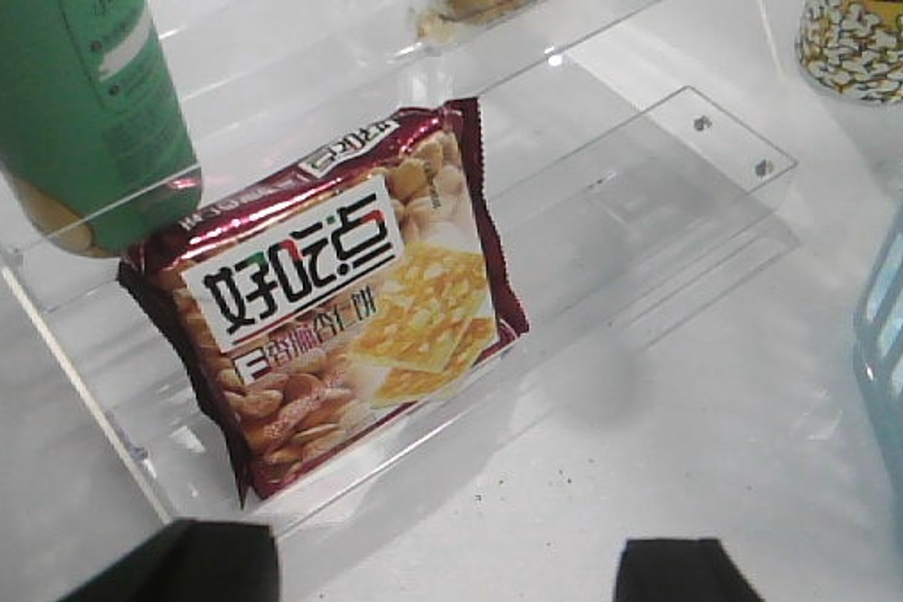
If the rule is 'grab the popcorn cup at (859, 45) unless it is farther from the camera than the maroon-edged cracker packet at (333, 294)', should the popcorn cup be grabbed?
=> no
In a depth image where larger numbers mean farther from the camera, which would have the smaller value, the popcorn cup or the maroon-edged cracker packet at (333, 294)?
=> the maroon-edged cracker packet
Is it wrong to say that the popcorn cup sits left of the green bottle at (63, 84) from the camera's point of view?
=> yes
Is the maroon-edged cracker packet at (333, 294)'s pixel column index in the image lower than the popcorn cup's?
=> yes
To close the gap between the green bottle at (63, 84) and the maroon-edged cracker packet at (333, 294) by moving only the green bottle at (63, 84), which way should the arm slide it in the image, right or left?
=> right
